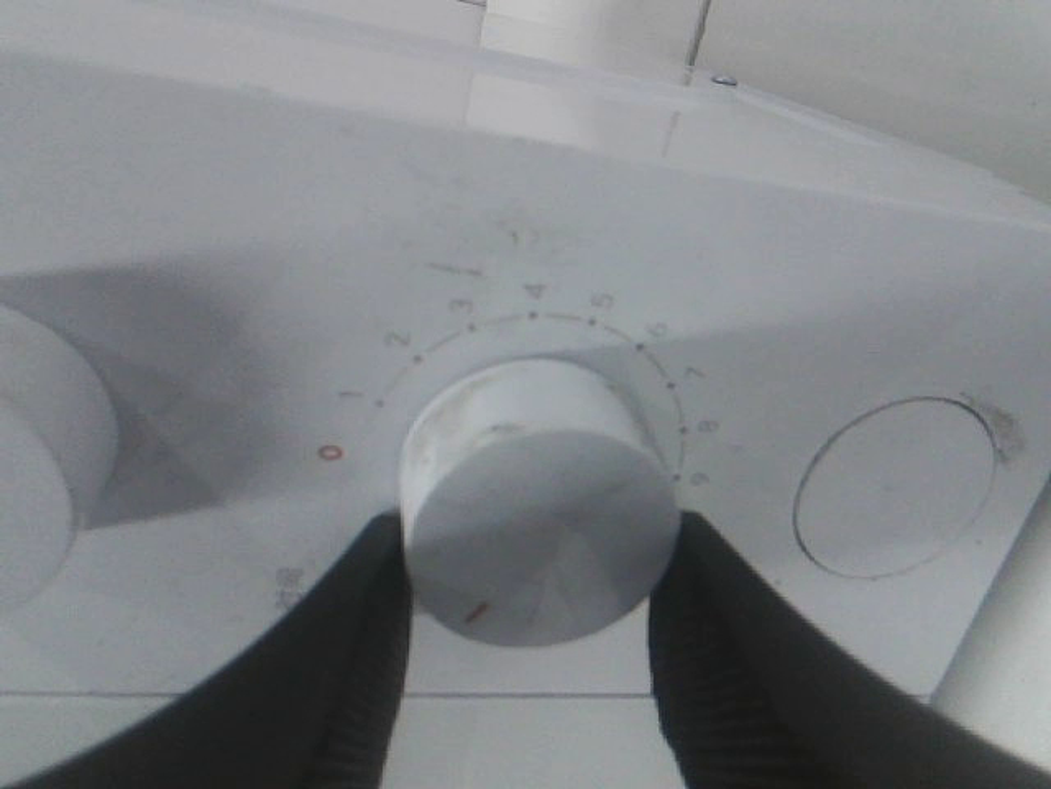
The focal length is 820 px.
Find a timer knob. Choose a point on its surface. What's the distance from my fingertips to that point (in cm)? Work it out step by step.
Where the fingertips would meet: pixel (527, 576), depth ≈ 12.0 cm
Timer knob: pixel (542, 477), depth ≈ 10.2 cm
Ahead = object depth − fingertip depth = 10.2 − 12.0 = -1.8 cm
Right of the fingertips ≈ 0.2 cm
Down from the fingertips ≈ -1.7 cm
Straight-line distance = √(ahead² + right² + down²) = √((-1.8)² + 0.2² + (-1.7)²) = 2.5 cm
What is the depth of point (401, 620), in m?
0.112
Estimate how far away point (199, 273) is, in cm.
10.1
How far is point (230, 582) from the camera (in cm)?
12.2
